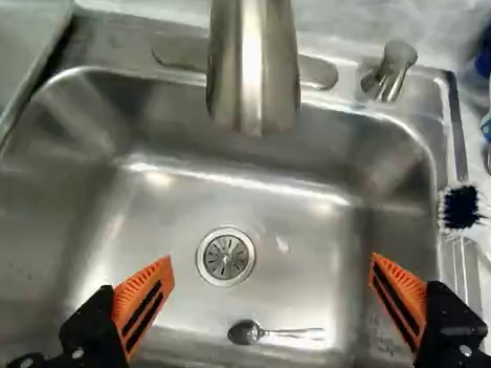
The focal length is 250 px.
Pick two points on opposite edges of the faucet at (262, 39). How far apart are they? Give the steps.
Actual size ≈ 4.4 cm
Edges: (209, 39), (295, 39)
Apparent size = 295 - 209 = 86 px
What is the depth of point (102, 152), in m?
0.449
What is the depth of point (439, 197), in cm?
30.1
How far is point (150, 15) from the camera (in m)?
0.373
